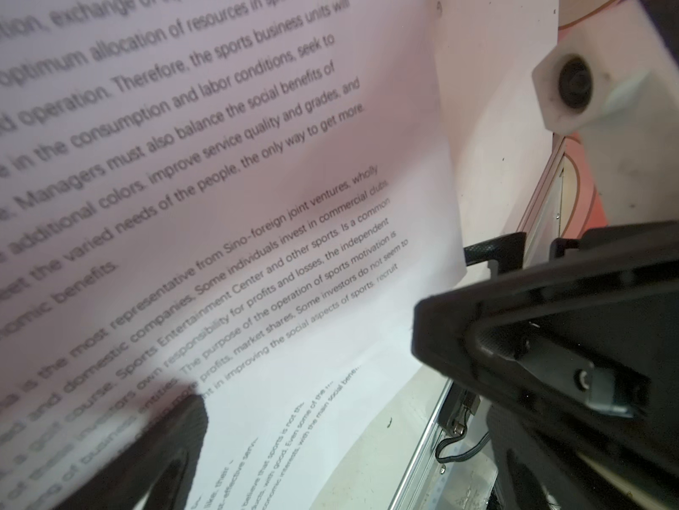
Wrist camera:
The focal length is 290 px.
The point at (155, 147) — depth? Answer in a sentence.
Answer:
Along the camera's viewing axis, the point at (155, 147) is 71mm out.
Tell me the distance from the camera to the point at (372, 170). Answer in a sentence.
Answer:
In camera coordinates, the point at (372, 170) has a depth of 129mm.
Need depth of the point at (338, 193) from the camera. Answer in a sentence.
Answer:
Along the camera's viewing axis, the point at (338, 193) is 118mm out.
